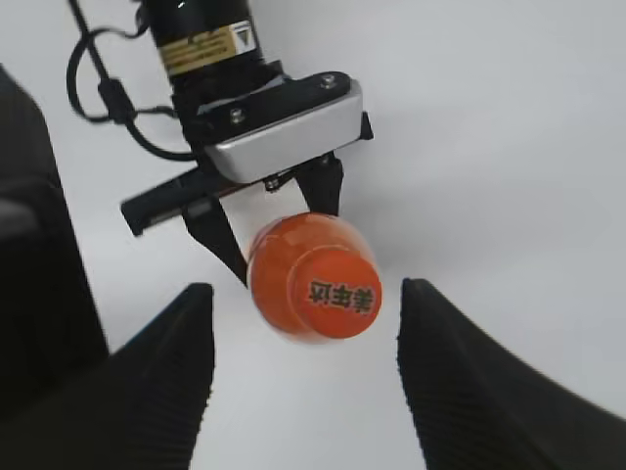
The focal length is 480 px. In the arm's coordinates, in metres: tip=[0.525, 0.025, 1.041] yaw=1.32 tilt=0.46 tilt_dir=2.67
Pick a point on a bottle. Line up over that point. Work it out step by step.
Bottle: at (314, 283)
Where the gripper would land: (296, 296)
Offset right in the picture ≈ 0.006 m
Offset up in the picture ≈ 0.004 m
Picture right, in the arm's axes = (cos(yaw), sin(yaw)) = (cos(1.32), sin(1.32)) = (0.248, 0.969)
Picture up, in the arm's axes = (-sin(yaw), cos(yaw)) = (-0.969, 0.248)
Move = offset right * picture right + offset up * picture up = 0.006 * (0.248, 0.969) + 0.004 * (-0.969, 0.248) = (-0.002, 0.007) m
New position = tip + move = (0.525, 0.025) + (-0.002, 0.007) = (0.523, 0.032) m
Distance to move = sqrt((-0.002)^2 + 0.007^2) = 0.007 m
Already lined up (within 0.02 m)? 0.007 < 0.02, so yes
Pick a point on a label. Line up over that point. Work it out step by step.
Label: at (202, 49)
Where the gripper would land: (296, 296)
Offset right in the picture ≈ -0.039 m
Offset up in the picture ≈ 0.115 m
Picture right, in the arm's axes = (cos(yaw), sin(yaw)) = (cos(1.32), sin(1.32)) = (0.248, 0.969)
Picture up, in the arm's axes = (-sin(yaw), cos(yaw)) = (-0.969, 0.248)
Move = offset right * picture right + offset up * picture up = -0.039 * (0.248, 0.969) + 0.115 * (-0.969, 0.248) = (-0.121, -0.009) m
New position = tip + move = (0.525, 0.025) + (-0.121, -0.009) = (0.404, 0.016) m
Distance to move = sqrt((-0.121)^2 + (-0.009)^2) = 0.121 m
Already lined up (within 0.02 m)? 0.121 >= 0.02, so no
